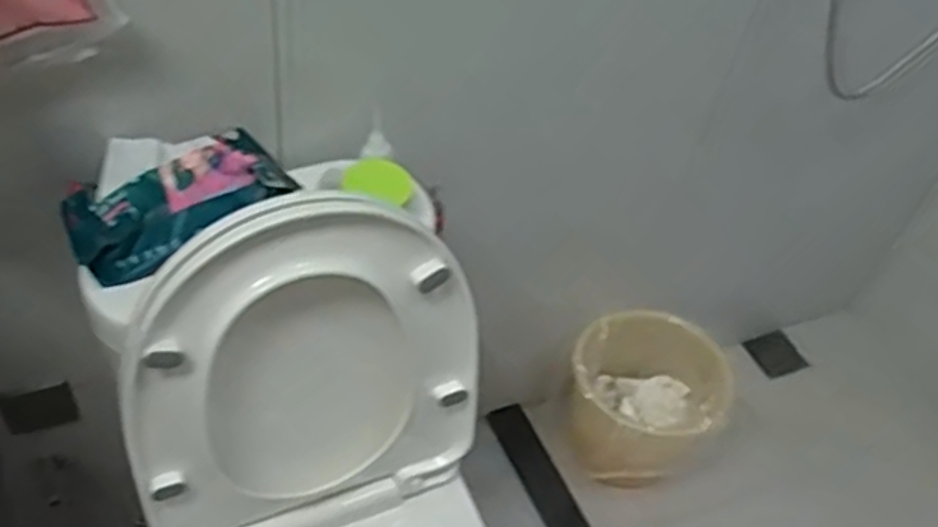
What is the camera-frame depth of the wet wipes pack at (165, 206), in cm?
91.1
